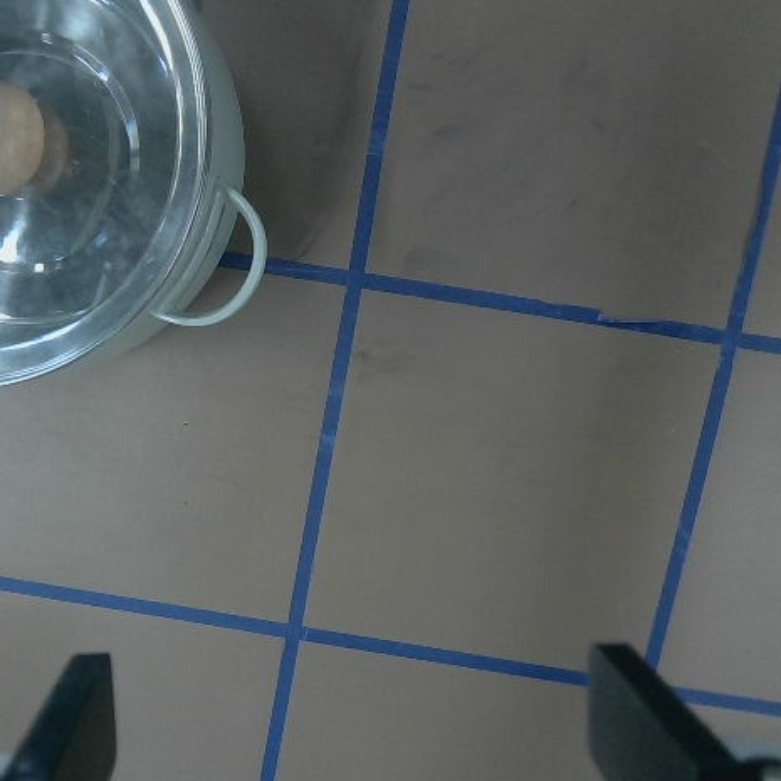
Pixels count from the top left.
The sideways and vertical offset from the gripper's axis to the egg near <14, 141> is 15.0 cm to the left and 15.6 cm up.
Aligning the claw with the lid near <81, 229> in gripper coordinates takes 12.3 cm to the left and 11.4 cm up.
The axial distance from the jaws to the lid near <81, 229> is 26.9 cm.
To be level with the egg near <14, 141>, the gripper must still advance 24.8 cm.
